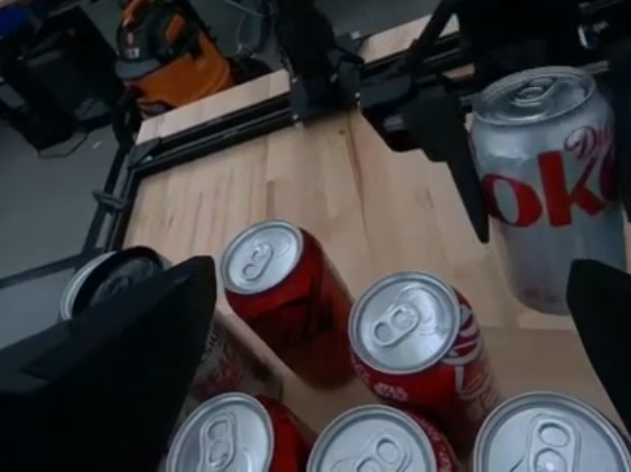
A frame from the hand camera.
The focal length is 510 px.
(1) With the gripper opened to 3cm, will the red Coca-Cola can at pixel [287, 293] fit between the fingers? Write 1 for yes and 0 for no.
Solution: 0
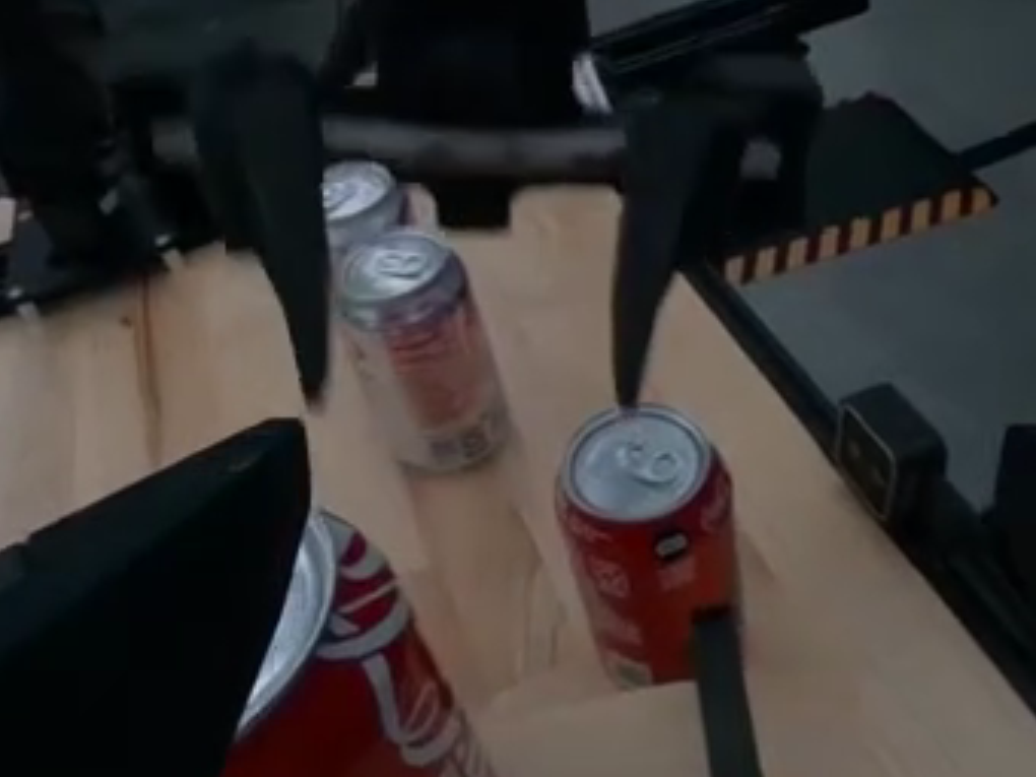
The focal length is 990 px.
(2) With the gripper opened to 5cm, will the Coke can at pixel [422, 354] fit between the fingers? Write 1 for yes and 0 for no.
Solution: 0
